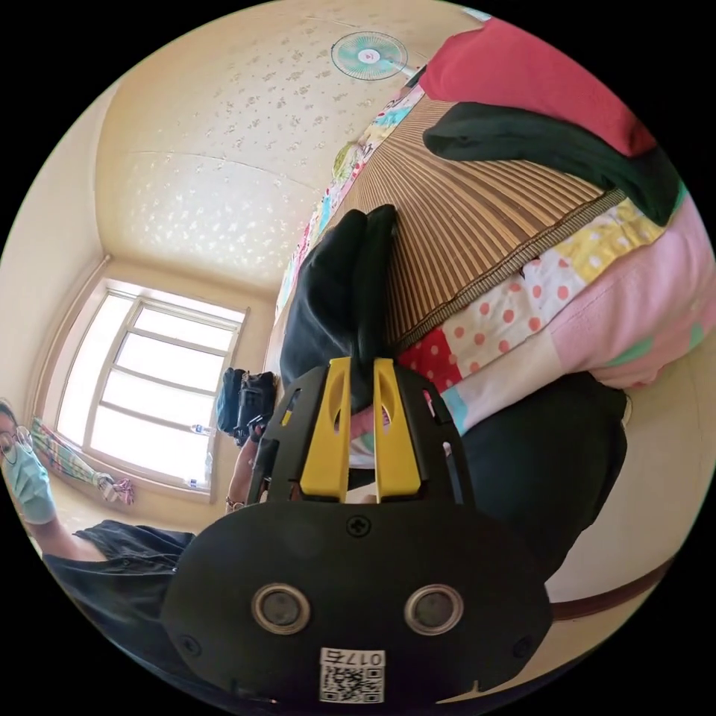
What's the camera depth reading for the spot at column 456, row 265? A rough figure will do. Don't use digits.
One hundred seventy-four millimetres
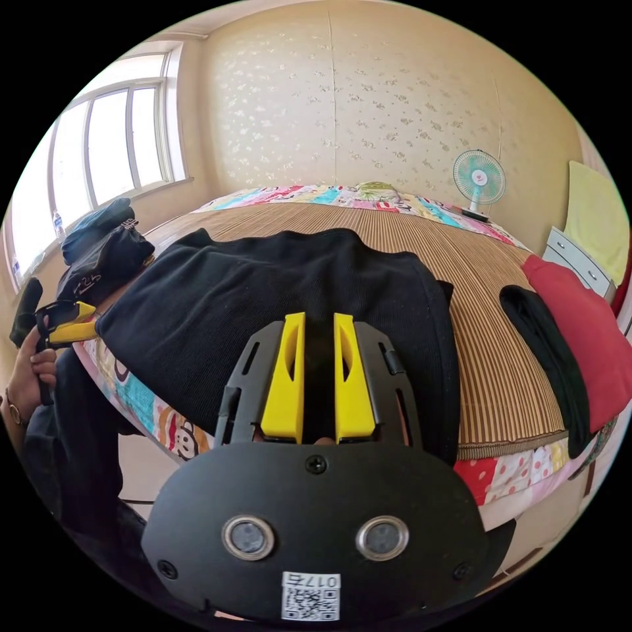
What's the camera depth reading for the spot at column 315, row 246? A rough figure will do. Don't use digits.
Three hundred fifteen millimetres
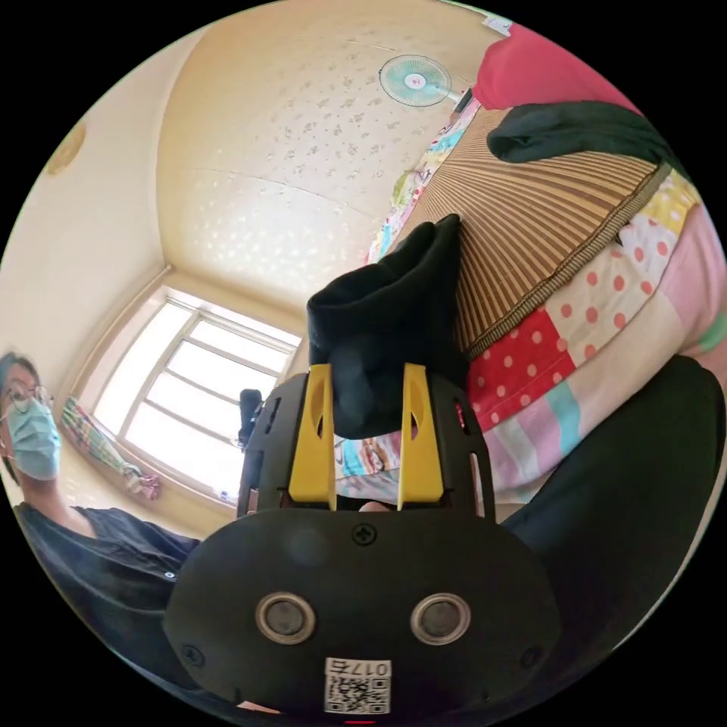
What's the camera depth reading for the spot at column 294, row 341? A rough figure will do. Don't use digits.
Two thousand five hundred fifty-six millimetres
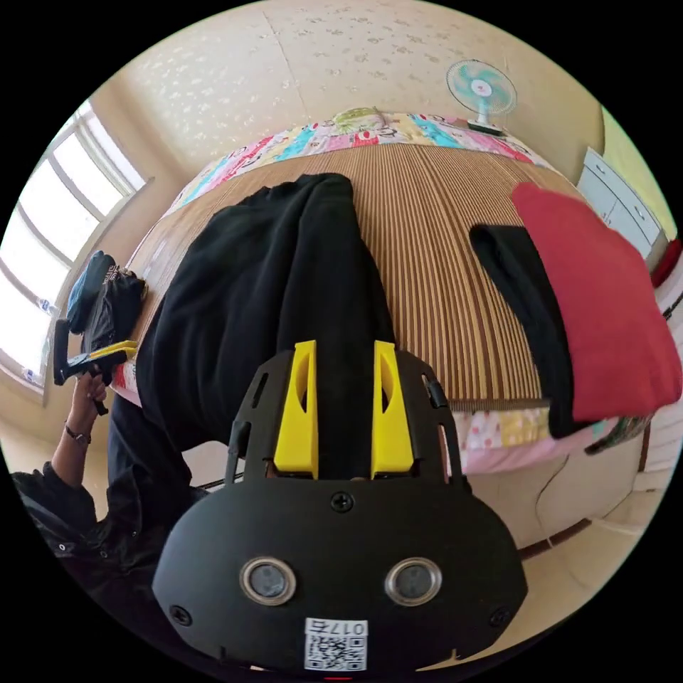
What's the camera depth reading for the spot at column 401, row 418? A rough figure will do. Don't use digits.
Seventy-four millimetres
